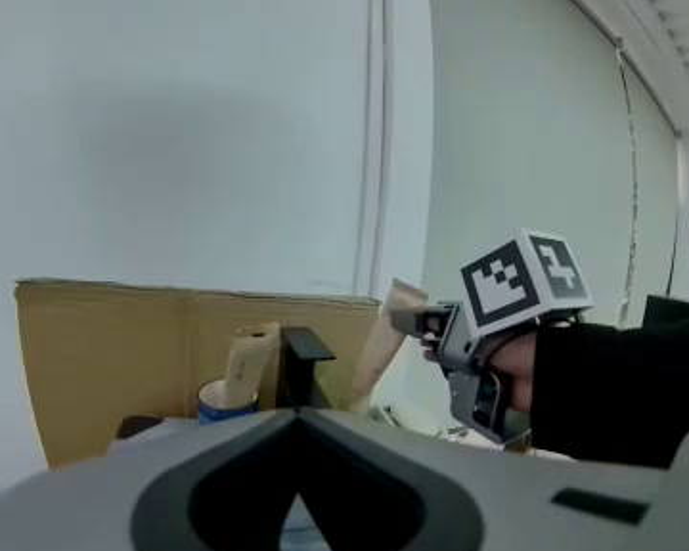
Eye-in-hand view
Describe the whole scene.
A person in a dark sleeve reaches in from the right with a hand-held gripper, which carries a cube with black-and-white markers and is at the top of a tan packet. Toward the left, another tan packet stands in a blue-and-white container in front of a brown cardboard panel. Pale walls fill the background, and the camera's own dark gripper is at the bottom.
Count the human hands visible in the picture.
There is one human hand visible.
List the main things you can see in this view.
In view are a cardboard panel, a blue-and-white container holding a tan packet, another tan packet, a hand-held gripper with a black-and-white marker cube, a person's dark-sleeved arm, and the dark gripper jaws at the bottom.
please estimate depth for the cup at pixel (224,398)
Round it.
Approx. 31cm.
